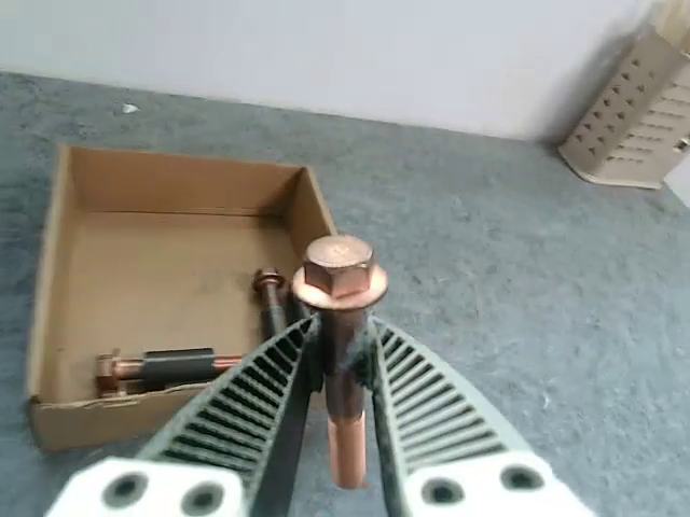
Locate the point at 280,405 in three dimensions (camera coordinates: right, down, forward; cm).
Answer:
(-1.3, 3.0, 9.9)

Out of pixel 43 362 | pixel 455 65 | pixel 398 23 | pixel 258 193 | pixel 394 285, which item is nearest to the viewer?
pixel 43 362

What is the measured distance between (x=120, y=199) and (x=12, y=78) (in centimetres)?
17.7

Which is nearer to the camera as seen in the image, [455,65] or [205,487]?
[205,487]

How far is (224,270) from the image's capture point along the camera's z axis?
324 millimetres

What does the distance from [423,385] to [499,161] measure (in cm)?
54.0

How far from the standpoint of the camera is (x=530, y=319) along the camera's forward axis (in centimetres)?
40.6

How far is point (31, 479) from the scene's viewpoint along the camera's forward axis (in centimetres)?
21.1

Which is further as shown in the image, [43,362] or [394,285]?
[394,285]

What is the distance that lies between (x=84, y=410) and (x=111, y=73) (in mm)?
316

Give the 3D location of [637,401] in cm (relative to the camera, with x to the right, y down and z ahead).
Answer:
(23.0, 11.2, 38.3)

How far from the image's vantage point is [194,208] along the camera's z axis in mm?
333

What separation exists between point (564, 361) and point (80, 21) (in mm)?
457

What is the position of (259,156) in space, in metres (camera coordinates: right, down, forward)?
(-0.076, -0.090, 0.428)

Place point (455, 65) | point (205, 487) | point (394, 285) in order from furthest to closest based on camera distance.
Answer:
point (455, 65) → point (394, 285) → point (205, 487)

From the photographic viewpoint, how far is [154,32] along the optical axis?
39.1 centimetres

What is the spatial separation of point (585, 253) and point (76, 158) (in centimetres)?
46.9

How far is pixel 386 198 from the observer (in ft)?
1.484

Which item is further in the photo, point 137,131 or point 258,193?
point 137,131

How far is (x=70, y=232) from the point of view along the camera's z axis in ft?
0.947

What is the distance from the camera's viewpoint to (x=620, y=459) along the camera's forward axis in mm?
337

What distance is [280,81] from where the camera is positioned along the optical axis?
1.493 ft

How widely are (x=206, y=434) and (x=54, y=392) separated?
17.6 centimetres
